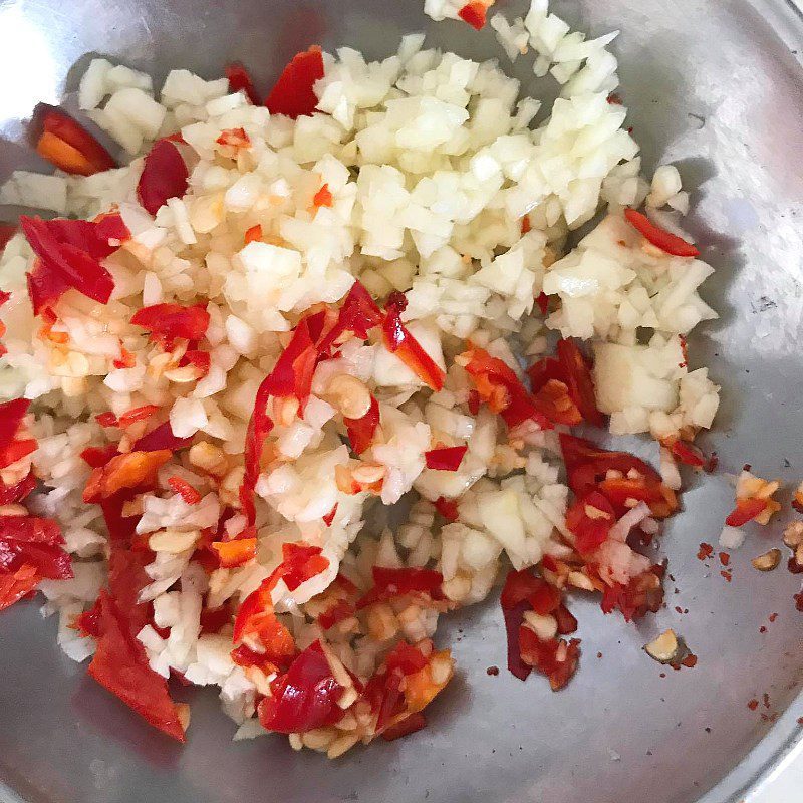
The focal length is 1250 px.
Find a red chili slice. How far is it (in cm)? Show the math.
Position in the image: (130, 672)
Opposite edges: (98, 597), (177, 740)
Size in pixels = sqrt((177 - 98)**2 + (740 - 597)**2) = 163 px
Real size ~ 2.0 cm
Distance from the camera = focal length * real size / size in pixels = 1250 * 2.0 / 163 = 15.3 cm
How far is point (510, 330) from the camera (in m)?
0.166
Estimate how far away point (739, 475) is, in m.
0.158
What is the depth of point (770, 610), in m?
0.153
